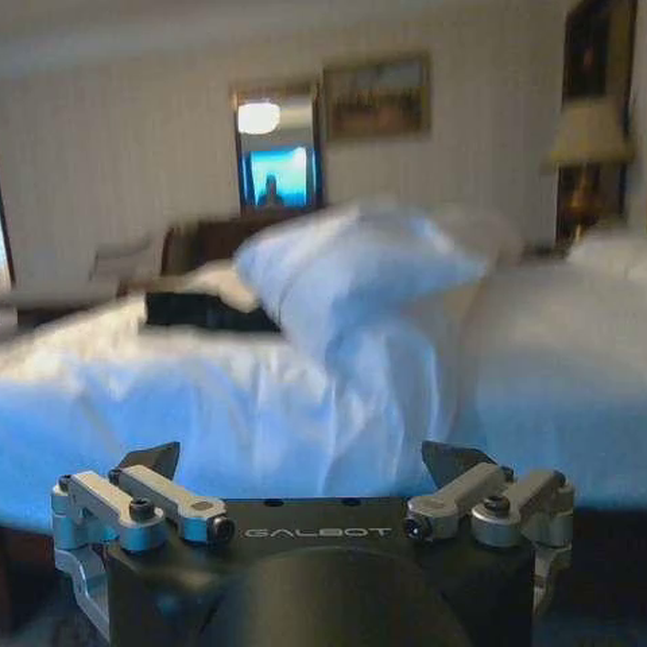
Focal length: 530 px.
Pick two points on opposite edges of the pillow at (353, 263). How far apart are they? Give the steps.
Real span ≈ 37.5 cm
Edges: (267, 310), (431, 222)
Span in the image = √((431 - 267)² + (310 - 222)²) = 186 px
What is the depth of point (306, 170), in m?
4.29
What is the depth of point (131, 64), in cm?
442.3
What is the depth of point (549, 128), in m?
3.88
